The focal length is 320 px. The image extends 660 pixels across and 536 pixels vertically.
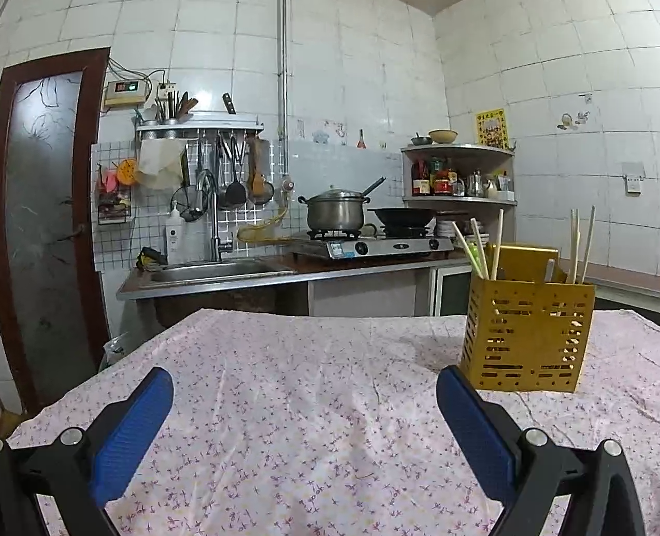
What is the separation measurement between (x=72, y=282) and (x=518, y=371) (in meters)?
1.631

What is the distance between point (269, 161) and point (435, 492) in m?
1.524

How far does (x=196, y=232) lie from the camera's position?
55.01 inches

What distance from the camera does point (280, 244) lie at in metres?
1.611

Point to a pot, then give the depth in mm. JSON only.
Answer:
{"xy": [337, 210], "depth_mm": 1315}

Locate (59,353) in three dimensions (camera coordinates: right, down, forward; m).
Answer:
(-1.324, 0.412, 1.116)

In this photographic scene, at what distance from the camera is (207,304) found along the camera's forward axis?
98.7 centimetres

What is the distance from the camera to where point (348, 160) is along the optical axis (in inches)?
69.86

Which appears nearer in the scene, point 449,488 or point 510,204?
point 449,488

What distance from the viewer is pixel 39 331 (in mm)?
1050

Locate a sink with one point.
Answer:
(215, 272)

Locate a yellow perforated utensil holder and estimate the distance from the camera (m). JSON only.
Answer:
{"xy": [529, 337], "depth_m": 0.302}

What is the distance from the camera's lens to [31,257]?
1.004 m

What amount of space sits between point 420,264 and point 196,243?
1013mm

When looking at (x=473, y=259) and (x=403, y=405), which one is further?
(x=473, y=259)

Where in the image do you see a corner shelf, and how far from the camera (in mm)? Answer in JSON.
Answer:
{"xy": [459, 174], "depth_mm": 2003}

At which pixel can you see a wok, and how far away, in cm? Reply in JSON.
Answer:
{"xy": [402, 218], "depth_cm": 151.2}

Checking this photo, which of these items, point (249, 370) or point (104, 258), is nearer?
point (249, 370)

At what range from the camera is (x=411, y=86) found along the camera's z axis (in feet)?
6.472

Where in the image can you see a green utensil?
(477,257)

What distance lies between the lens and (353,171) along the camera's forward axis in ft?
5.893

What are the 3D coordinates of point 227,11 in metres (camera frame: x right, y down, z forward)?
(-0.528, -1.456, 1.294)

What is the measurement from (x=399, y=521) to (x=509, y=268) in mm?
326
